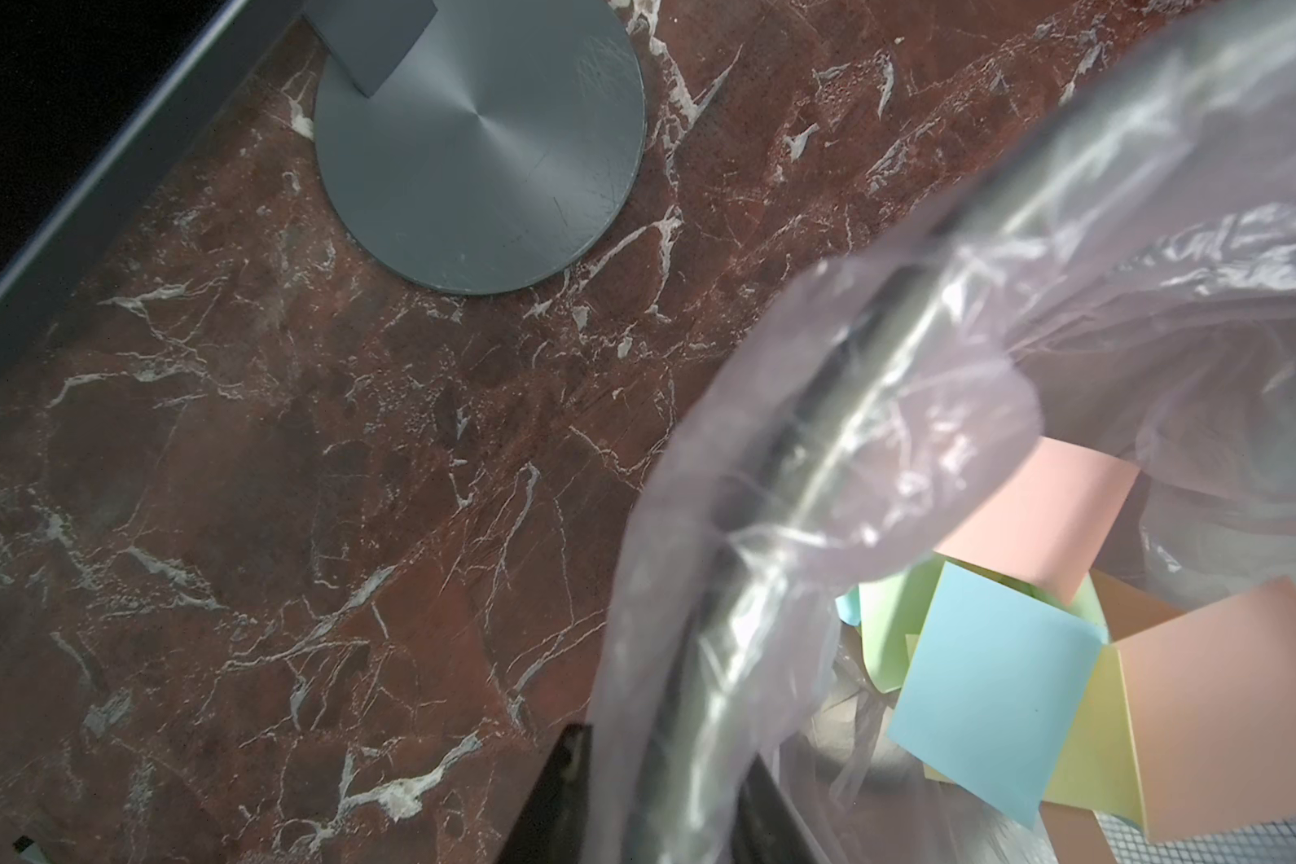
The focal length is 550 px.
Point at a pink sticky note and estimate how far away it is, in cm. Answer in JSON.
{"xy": [1034, 532], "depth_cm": 20.1}
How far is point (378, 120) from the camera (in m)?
0.33
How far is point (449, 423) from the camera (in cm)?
32.8
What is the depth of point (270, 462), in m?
0.33
